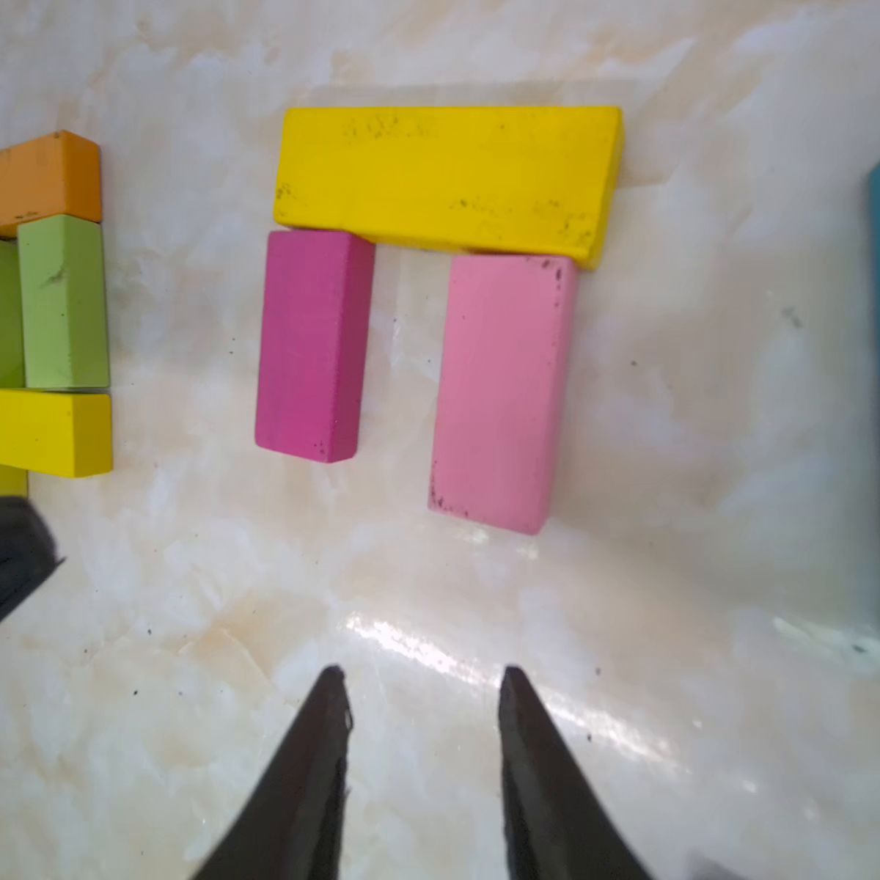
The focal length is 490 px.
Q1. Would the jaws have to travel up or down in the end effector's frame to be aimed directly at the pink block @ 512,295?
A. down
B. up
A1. B

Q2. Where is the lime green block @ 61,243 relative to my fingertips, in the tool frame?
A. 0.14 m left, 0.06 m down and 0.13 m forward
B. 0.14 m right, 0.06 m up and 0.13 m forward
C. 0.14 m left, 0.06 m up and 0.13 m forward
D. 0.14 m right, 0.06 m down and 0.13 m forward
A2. C

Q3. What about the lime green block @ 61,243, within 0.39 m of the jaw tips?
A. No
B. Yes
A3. B

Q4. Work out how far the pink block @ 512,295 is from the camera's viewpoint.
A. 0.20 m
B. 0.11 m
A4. B

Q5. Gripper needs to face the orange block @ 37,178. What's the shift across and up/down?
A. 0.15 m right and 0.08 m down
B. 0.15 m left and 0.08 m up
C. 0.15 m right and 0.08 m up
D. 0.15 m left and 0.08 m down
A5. B

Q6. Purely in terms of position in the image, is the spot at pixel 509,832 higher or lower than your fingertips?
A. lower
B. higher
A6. A

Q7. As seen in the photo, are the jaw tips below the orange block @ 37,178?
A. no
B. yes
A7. B

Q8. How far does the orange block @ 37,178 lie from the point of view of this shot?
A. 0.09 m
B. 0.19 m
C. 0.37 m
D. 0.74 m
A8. B

